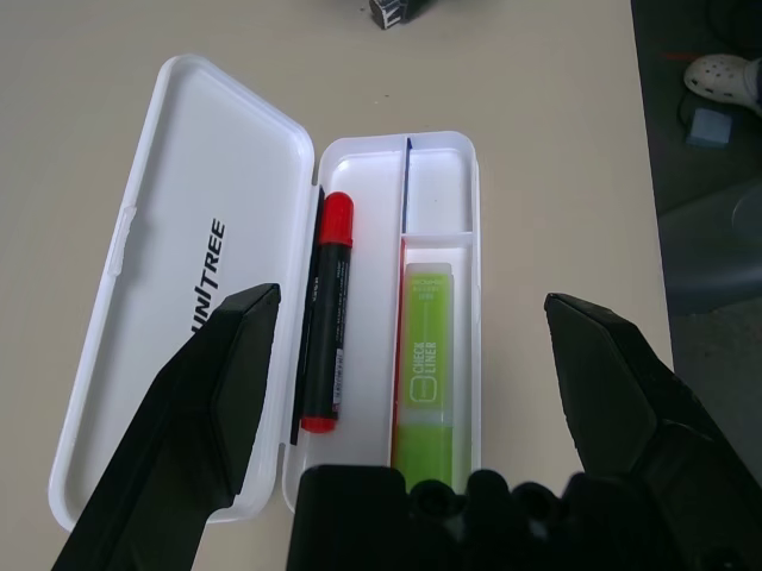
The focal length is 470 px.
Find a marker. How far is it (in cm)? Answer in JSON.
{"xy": [328, 317], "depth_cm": 23.0}
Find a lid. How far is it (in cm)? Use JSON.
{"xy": [155, 238], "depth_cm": 19.2}
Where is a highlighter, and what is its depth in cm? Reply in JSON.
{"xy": [426, 370], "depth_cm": 21.5}
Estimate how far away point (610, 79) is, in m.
0.262
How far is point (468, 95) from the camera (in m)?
0.279
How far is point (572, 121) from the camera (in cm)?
25.8
